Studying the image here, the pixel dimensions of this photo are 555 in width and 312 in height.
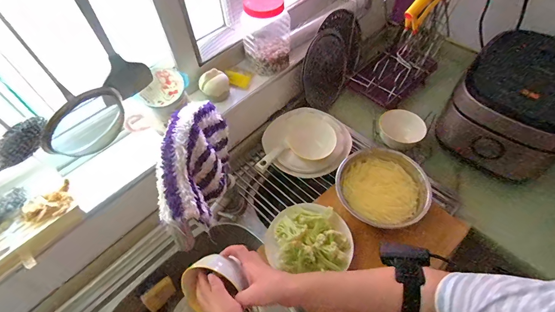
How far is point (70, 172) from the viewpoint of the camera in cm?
58.5

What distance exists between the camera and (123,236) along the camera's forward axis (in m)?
0.684

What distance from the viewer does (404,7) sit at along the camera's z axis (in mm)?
682

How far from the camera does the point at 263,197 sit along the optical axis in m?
0.742

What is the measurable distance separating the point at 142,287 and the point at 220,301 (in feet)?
1.077

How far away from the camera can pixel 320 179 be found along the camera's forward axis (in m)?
0.759

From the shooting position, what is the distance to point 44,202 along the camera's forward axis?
509 mm

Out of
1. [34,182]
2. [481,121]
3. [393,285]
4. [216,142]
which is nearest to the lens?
[393,285]

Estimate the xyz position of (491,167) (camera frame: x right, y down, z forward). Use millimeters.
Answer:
(501, 28, 719)

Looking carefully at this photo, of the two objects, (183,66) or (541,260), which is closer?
(183,66)

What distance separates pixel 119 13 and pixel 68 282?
1.744 feet

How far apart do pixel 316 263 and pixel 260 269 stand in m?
0.159

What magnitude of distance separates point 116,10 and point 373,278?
0.630 metres

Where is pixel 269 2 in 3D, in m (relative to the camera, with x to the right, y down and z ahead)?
(-0.016, -0.331, 0.662)

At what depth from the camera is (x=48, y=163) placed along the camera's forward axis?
0.561 metres

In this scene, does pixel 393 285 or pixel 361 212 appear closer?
pixel 393 285

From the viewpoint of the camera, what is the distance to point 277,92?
0.833 metres

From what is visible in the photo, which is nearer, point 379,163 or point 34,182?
point 34,182

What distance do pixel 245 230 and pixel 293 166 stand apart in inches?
7.50

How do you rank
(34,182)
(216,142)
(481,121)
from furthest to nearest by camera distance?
(481,121), (34,182), (216,142)

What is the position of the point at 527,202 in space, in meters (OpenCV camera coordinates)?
(0.598, 0.111, 0.734)

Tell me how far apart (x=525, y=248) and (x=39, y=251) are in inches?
40.85

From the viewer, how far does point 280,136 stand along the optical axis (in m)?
0.762
